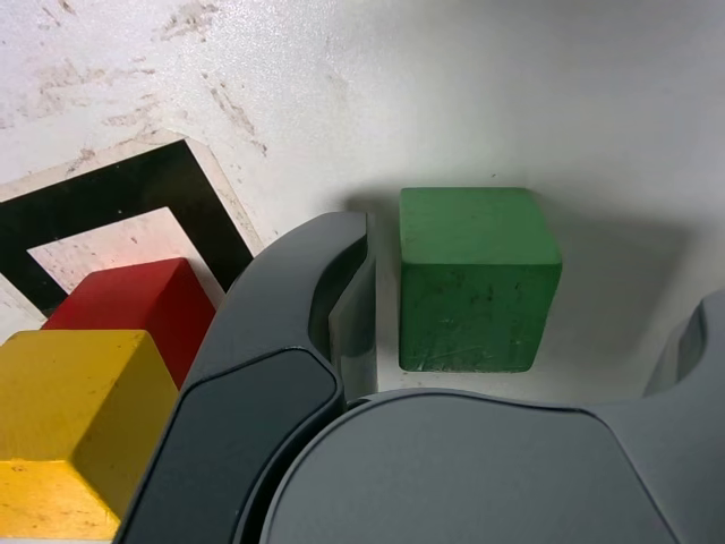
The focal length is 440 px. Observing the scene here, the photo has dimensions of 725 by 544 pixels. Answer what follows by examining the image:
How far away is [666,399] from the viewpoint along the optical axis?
0.06m

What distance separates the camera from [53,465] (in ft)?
0.32

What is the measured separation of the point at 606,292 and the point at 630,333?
2.5 centimetres

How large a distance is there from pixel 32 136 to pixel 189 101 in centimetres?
5.3

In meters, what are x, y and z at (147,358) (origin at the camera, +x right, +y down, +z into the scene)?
(-0.062, 0.025, 0.128)

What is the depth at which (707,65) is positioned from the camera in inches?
4.37

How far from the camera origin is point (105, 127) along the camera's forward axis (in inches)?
5.14

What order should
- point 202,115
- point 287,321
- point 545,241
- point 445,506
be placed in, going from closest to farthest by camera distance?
1. point 445,506
2. point 287,321
3. point 545,241
4. point 202,115

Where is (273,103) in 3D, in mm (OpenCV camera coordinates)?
(-24, -47, 124)

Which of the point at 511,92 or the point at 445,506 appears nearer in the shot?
the point at 445,506

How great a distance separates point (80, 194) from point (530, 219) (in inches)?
5.55

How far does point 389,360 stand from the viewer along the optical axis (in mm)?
182

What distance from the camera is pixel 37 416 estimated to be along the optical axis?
10.8 centimetres

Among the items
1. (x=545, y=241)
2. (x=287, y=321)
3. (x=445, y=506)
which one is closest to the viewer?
(x=445, y=506)

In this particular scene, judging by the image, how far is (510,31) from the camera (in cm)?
10.9

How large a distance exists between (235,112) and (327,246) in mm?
55

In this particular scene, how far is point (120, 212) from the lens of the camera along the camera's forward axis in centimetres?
14.9

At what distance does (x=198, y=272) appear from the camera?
0.533ft

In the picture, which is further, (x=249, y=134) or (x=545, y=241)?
(x=249, y=134)

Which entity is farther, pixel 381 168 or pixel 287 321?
pixel 381 168

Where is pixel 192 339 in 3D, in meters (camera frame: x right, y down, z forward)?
(-0.059, 0.024, 0.157)

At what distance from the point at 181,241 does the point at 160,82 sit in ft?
0.18

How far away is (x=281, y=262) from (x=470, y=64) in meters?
0.07
